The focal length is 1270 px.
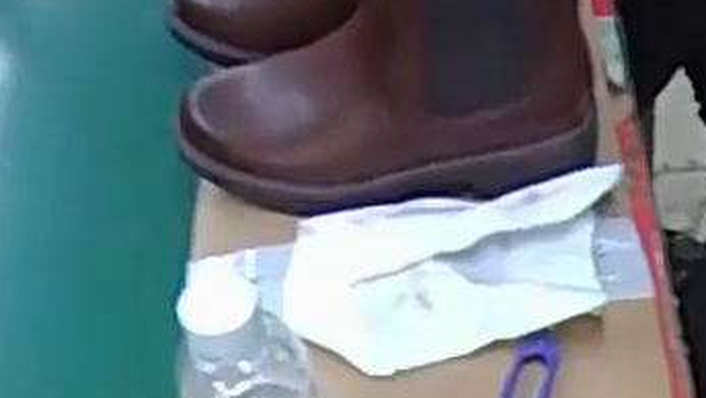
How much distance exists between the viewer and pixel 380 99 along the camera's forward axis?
2.171ft

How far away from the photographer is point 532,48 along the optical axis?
2.115 feet

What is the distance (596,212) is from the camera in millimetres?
677

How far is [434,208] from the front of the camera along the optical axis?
2.259 ft

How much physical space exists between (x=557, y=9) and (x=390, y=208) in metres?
0.14

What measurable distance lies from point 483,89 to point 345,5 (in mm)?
118

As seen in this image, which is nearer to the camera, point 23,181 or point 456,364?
point 456,364

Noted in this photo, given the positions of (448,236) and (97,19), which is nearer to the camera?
(448,236)

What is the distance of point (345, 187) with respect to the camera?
697mm

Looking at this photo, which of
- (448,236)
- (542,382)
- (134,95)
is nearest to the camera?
(542,382)

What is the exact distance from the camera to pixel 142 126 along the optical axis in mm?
767

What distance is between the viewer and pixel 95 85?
81.9cm

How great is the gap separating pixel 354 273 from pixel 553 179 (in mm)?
120

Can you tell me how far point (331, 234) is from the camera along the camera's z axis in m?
0.69

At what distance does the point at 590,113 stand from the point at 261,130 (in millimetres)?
179

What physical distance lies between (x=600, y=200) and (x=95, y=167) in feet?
0.99

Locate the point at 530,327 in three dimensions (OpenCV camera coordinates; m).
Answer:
(0.091, 0.066, 0.645)

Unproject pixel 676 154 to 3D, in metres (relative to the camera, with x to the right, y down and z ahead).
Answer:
(0.419, -0.058, 1.616)

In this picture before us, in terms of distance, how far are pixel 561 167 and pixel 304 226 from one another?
0.472 feet

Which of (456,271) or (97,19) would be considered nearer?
(456,271)

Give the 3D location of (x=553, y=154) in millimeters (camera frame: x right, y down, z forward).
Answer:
(109, -24, 686)

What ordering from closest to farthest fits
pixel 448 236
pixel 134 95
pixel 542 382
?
pixel 542 382 < pixel 448 236 < pixel 134 95

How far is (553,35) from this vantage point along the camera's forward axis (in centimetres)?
64.3
